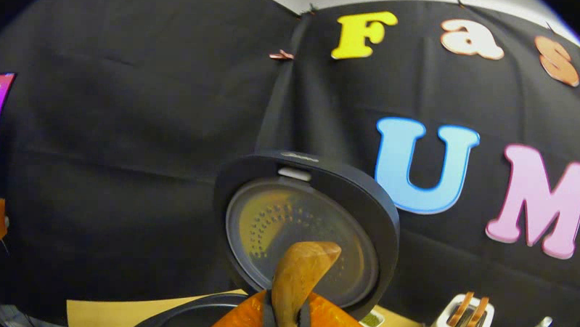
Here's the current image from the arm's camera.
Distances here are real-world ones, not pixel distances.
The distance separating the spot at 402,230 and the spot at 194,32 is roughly 119.3 cm.
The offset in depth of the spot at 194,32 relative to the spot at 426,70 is 19.9 cm.
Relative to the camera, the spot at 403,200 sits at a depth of 62.0 cm.
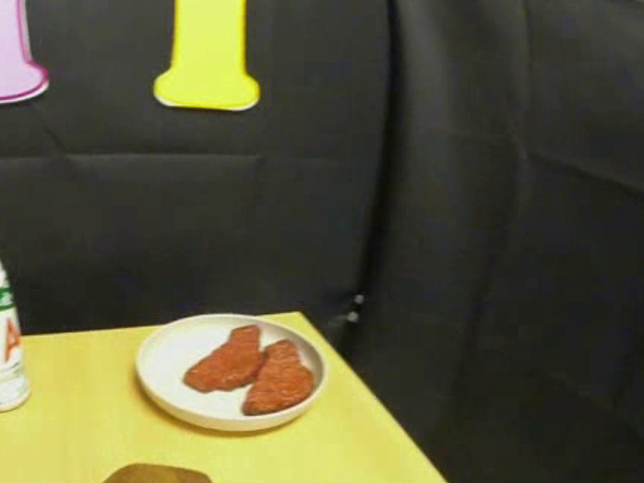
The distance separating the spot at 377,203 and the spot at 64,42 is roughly 60.8 cm.
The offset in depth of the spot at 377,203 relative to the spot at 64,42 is 37.0 cm.
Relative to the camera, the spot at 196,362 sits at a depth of 49.8 cm.
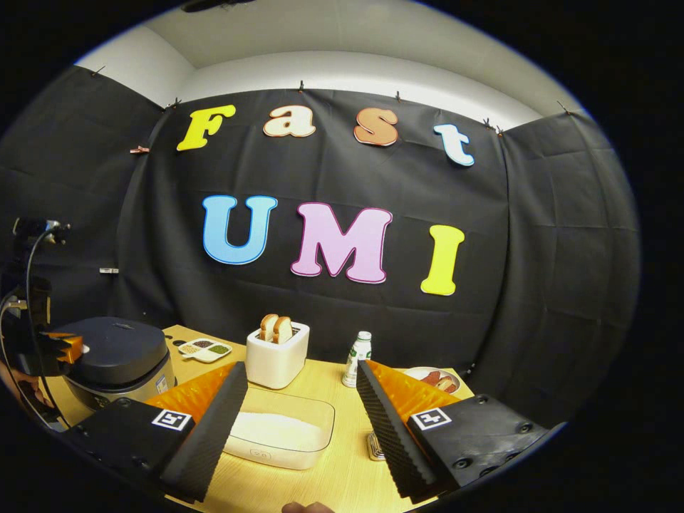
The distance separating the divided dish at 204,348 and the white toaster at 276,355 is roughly 32.5 cm.
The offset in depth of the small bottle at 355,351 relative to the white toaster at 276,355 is 9.9 cm.
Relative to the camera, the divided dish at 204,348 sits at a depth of 60.0 cm.
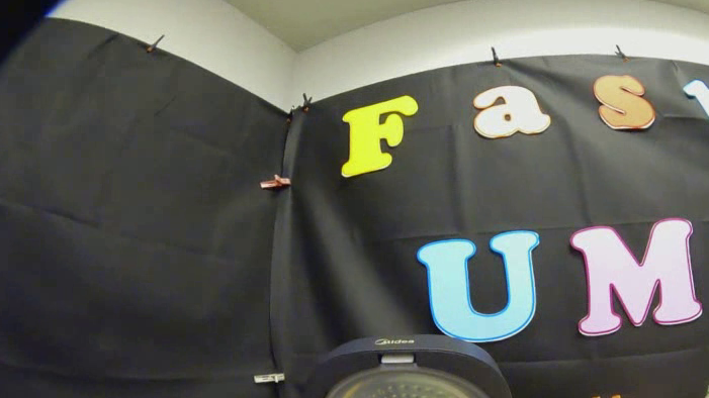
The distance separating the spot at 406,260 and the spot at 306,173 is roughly 57.1 cm.
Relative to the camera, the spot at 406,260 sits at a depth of 88.7 cm.
